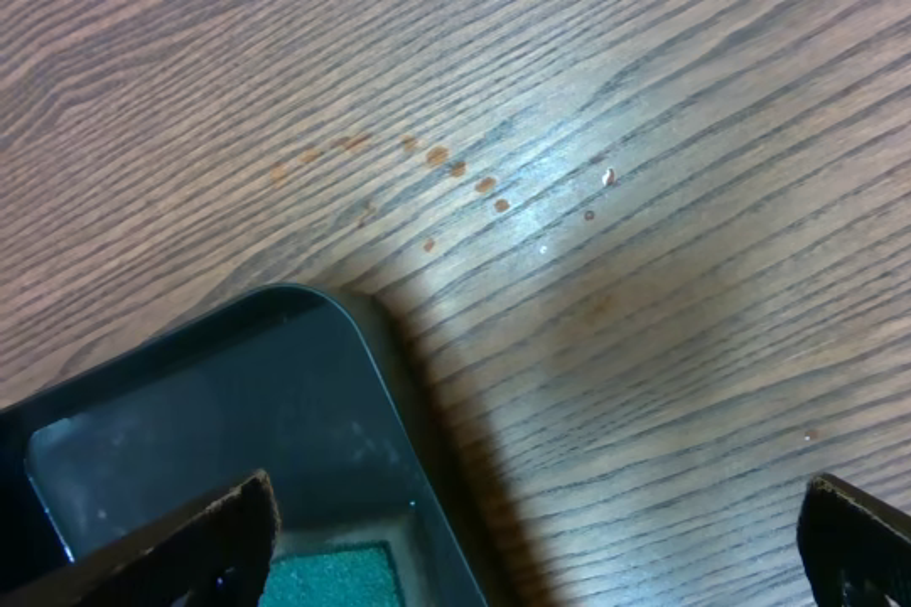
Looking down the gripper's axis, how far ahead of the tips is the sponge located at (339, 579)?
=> 6 centimeters
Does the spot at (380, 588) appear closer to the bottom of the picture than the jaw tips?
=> yes
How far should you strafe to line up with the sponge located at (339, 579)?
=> 7 centimeters to the left
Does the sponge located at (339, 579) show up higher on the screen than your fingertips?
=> no
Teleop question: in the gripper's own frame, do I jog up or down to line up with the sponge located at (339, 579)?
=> down
